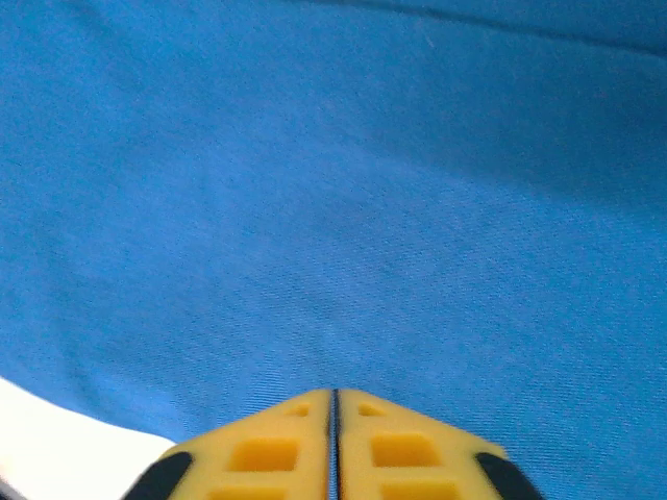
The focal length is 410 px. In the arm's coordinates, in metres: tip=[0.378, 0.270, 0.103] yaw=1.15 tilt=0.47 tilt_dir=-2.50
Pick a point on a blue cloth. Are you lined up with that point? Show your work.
Blue cloth: pixel (267, 202)
Where the gripper would land: (415, 300)
Offset right in the picture ≈ -0.064 m
Offset up in the picture ≈ 0.038 m
Picture right, in the arm's axes = (cos(yaw), sin(yaw)) = (cos(1.15), sin(1.15)) = (0.408, 0.913)
Picture up, in the arm's axes = (-sin(yaw), cos(yaw)) = (-0.913, 0.408)
Move = offset right × picture right + offset up × picture up = -0.064 × (0.408, 0.913) + 0.038 × (-0.913, 0.408) = (-0.061, -0.043) m
Goal = tip + move = (0.378, 0.270) + (-0.061, -0.043) = (0.317, 0.227) m
Distance to move = √((-0.061)² + (-0.043)²) = 0.075 m
Lined up (within 0.02 m)? 0.075 ≥ 0.02, so no
